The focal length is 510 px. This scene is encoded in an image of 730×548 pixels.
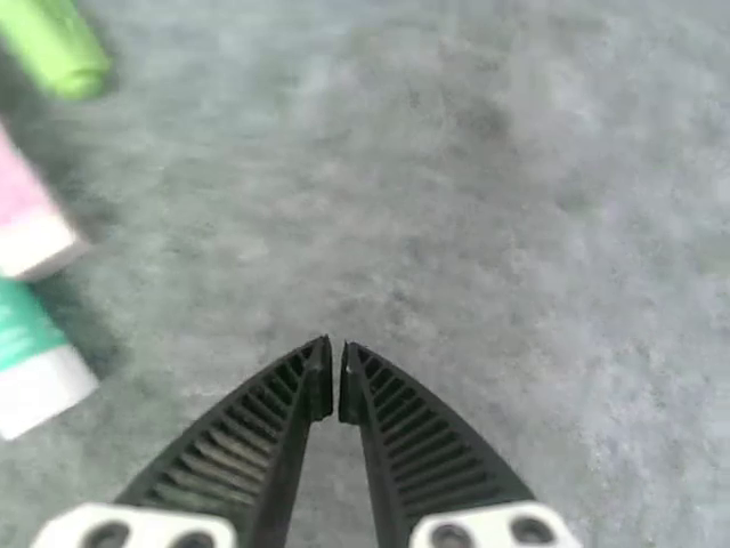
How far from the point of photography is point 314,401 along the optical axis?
122mm

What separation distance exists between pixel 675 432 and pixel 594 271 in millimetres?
51

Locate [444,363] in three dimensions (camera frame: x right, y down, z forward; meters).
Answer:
(0.019, 0.024, 0.139)

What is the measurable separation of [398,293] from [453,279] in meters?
0.016

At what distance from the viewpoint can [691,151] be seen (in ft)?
0.506

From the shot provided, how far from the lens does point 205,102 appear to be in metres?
0.135

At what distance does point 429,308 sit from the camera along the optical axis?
0.457 ft

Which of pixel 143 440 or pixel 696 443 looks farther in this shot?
pixel 696 443

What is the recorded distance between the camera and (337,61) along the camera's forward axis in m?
0.140

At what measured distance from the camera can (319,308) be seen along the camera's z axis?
13.5 cm

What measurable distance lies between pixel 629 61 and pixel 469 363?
0.333 feet

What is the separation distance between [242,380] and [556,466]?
0.088m

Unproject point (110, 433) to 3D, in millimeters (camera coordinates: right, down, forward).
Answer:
(-64, 38, 125)

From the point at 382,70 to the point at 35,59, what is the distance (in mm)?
84

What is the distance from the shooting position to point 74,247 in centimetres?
12.1

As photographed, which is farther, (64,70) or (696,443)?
(696,443)

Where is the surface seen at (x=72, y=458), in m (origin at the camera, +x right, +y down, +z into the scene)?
(-0.073, 0.044, 0.124)

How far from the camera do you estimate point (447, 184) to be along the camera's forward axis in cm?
14.2

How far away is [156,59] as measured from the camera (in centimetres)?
13.4

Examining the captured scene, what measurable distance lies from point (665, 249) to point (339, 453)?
0.110 m

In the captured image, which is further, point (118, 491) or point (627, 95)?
point (627, 95)
